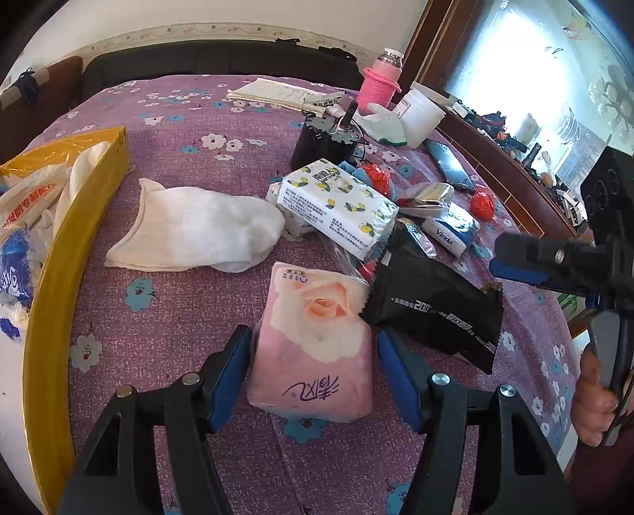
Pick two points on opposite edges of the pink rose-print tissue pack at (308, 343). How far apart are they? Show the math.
True size ≈ 5.5 cm
Opposite edges: (256, 336), (372, 353)
Apparent size = √((372 - 256)² + (353 - 336)²) = 117 px
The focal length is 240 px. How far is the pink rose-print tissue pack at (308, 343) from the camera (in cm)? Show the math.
Distance from the camera = focal length · true size / apparent size = 240 · 5.5 / 117 = 11.3 cm
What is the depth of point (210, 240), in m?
0.127
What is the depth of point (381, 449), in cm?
10.1
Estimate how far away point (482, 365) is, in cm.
13.4
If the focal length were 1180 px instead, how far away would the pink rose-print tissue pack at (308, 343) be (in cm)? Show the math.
Distance from the camera = focal length · true size / apparent size = 1180 · 5.5 / 117 = 55.5 cm
